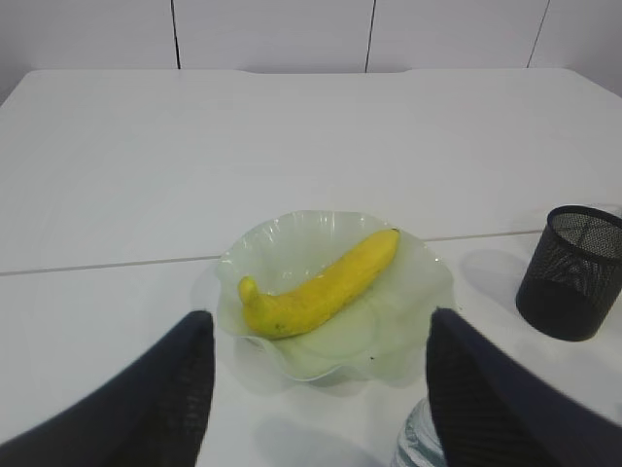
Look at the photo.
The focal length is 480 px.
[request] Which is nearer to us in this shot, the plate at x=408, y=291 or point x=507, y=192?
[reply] Going with the plate at x=408, y=291.
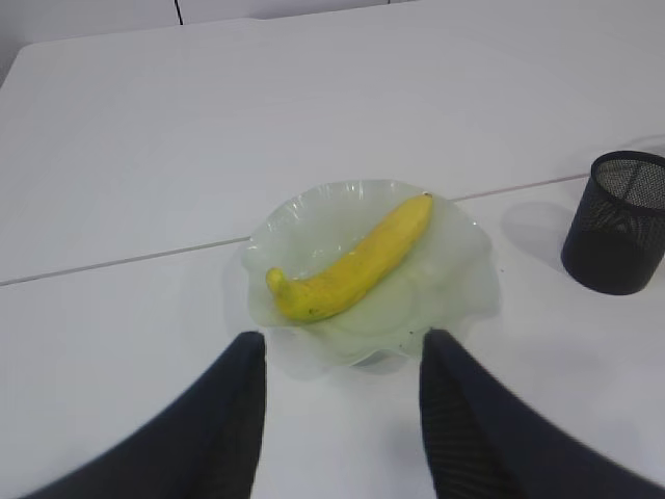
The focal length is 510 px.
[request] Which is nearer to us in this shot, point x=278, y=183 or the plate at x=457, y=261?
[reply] Going with the plate at x=457, y=261.
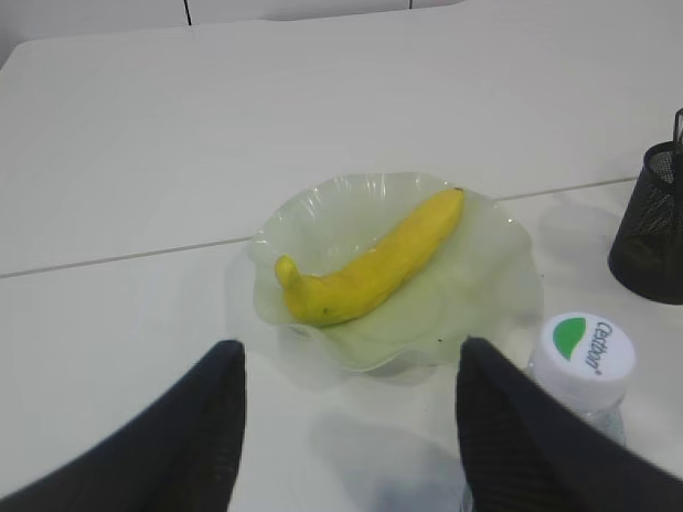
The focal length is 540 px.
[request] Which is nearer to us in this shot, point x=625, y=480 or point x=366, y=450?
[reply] Going with point x=625, y=480.
